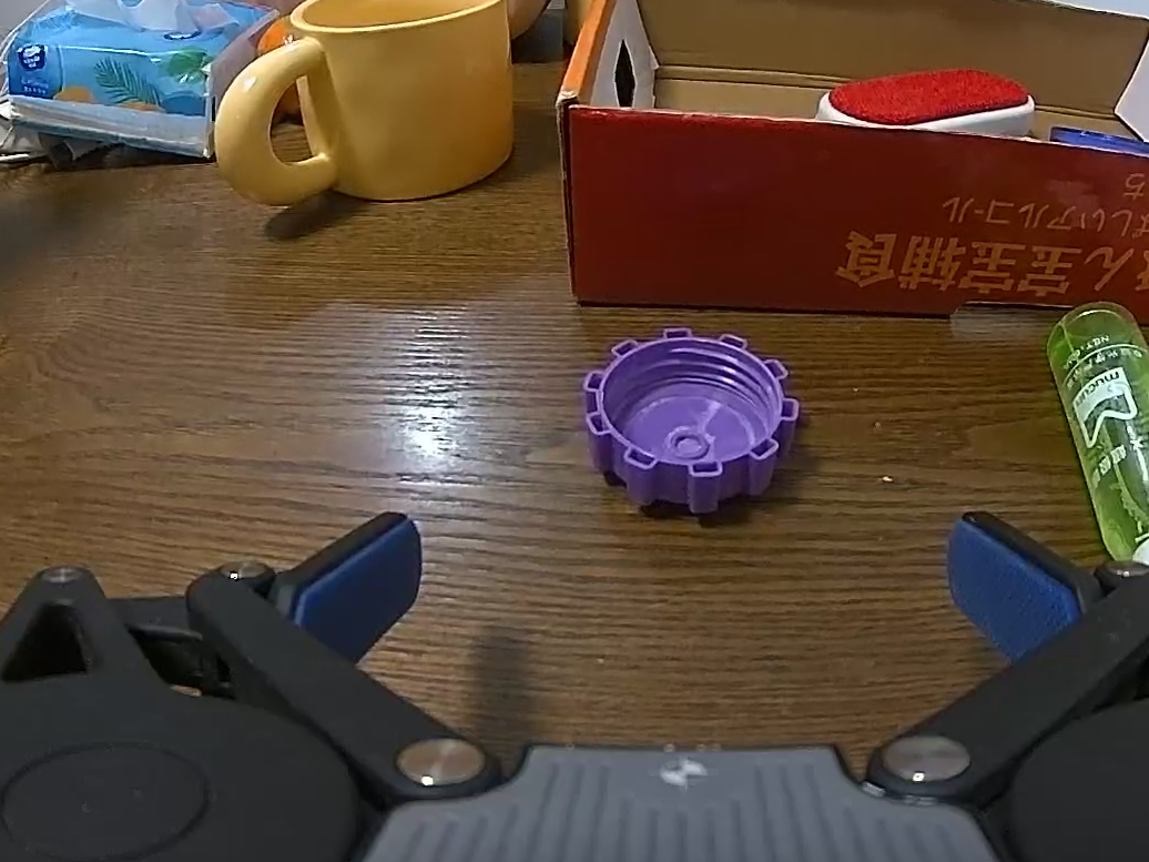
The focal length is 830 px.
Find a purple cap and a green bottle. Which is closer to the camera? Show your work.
Purple cap: at (692, 419), depth ≈ 21.9 cm
Green bottle: at (1142, 475), depth ≈ 18.4 cm
Depths: 18.4 < 21.9
Closer: green bottle
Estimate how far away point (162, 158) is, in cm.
36.4
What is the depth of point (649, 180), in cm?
24.6
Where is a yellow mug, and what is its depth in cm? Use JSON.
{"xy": [397, 69], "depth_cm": 29.5}
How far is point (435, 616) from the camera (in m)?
0.176
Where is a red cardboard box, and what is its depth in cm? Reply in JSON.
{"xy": [711, 189], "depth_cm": 24.7}
